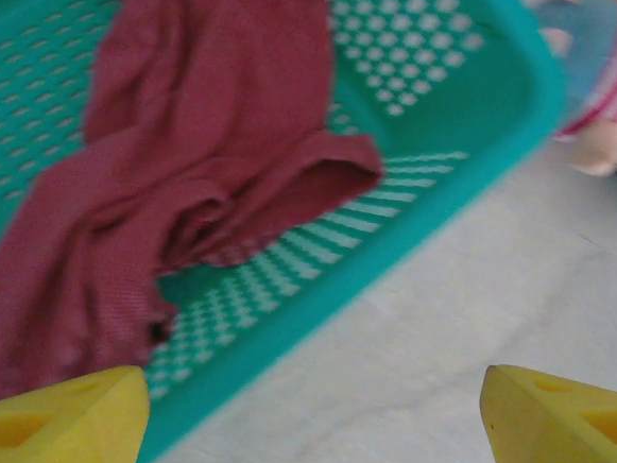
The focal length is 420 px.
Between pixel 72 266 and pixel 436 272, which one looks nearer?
pixel 72 266

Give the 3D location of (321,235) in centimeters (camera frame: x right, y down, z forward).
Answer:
(0.6, 0.2, 19.3)

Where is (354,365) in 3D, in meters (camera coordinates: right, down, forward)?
(0.028, 0.084, 0.259)

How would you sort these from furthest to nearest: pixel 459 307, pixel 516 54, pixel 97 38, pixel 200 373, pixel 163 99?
pixel 459 307 > pixel 97 38 > pixel 163 99 > pixel 516 54 > pixel 200 373

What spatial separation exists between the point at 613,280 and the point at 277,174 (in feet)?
0.840

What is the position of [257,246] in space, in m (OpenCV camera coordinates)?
(-0.027, 0.008, 0.221)

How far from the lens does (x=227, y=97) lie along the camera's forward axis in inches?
8.81

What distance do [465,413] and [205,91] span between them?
0.254 m

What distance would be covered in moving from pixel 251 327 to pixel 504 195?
0.210 meters

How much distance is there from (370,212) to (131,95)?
137 millimetres

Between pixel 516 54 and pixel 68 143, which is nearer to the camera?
pixel 516 54

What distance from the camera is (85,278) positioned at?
164 millimetres

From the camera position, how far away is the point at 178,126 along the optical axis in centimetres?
21.3

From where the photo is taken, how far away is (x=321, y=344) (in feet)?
0.841

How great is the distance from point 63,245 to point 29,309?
0.026 metres

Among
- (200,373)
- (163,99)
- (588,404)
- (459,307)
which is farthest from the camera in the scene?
(459,307)

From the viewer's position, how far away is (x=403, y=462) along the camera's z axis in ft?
0.856

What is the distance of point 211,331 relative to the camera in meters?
0.172

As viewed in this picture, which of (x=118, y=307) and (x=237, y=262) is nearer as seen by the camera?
(x=118, y=307)

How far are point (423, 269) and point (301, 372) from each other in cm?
10.1

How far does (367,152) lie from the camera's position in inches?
8.18

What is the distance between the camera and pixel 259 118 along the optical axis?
0.227 meters

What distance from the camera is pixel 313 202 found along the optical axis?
216 mm
